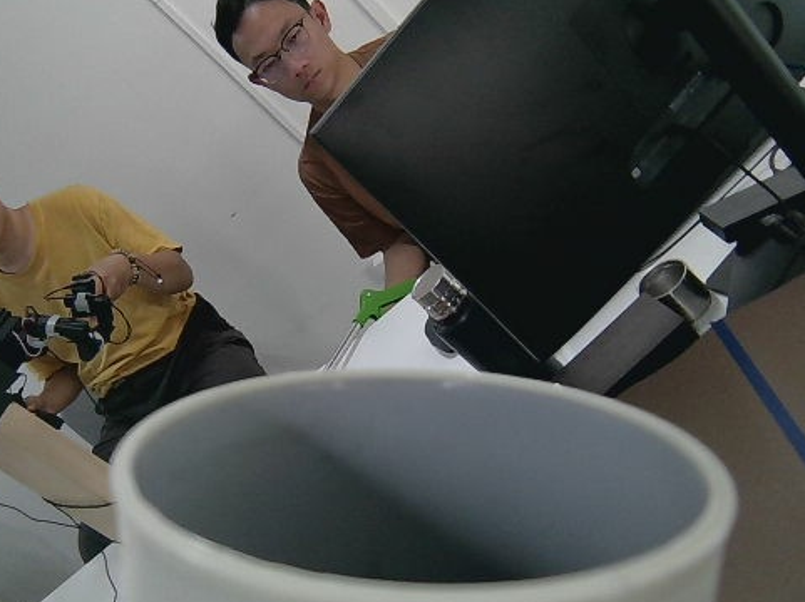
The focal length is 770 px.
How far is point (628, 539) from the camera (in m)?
0.118
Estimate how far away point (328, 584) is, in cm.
7.5
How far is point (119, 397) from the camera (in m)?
1.978
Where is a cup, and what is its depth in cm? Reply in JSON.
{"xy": [387, 564], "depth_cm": 14.5}
